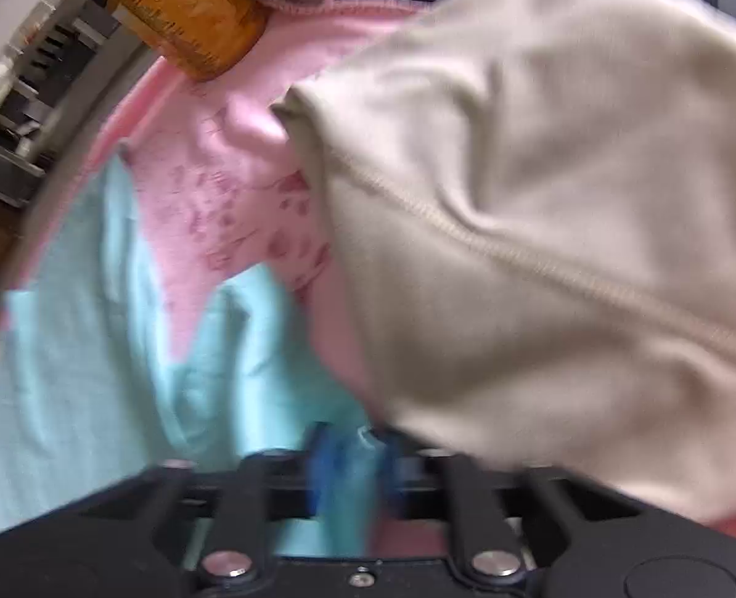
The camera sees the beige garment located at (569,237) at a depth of 12 centimeters.
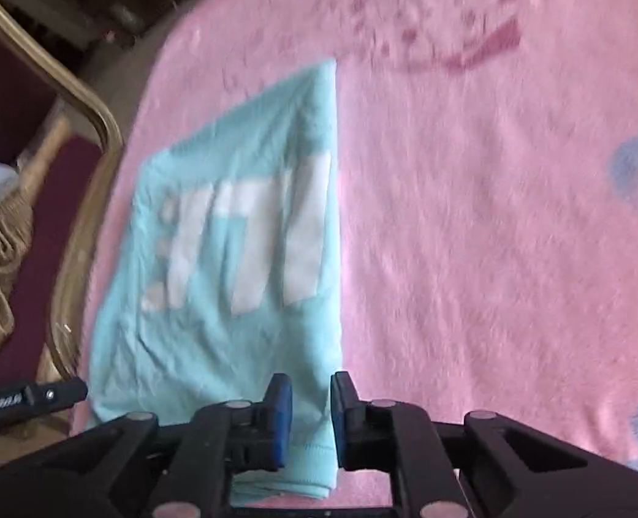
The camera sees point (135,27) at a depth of 214 centimeters.
